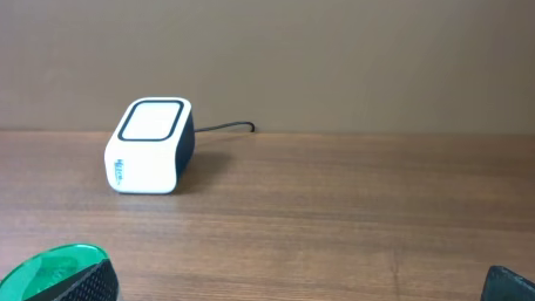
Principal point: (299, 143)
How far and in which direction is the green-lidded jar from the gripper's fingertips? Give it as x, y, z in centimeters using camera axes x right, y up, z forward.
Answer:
(-15.7, -4.3, 15.5)
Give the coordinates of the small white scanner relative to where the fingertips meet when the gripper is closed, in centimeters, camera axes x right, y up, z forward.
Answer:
(-18.1, 3.8, 37.6)
